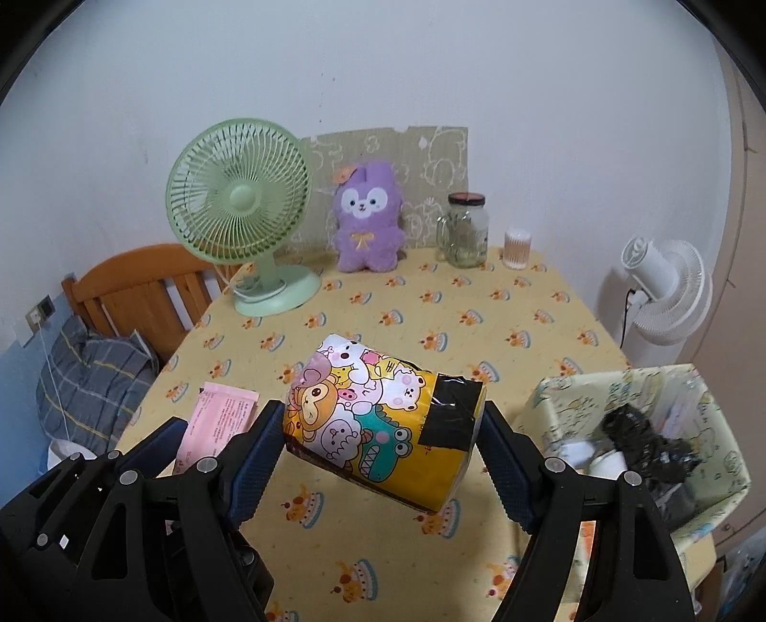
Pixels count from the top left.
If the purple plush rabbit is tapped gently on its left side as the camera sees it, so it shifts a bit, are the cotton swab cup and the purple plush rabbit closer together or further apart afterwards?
closer together
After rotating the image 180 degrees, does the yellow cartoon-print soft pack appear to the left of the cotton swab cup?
no
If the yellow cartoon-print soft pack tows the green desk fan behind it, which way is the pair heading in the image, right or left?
right
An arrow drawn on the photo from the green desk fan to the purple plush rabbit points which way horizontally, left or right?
right
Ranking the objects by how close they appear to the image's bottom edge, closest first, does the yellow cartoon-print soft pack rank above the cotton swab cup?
yes
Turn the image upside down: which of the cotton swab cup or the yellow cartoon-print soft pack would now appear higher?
the yellow cartoon-print soft pack
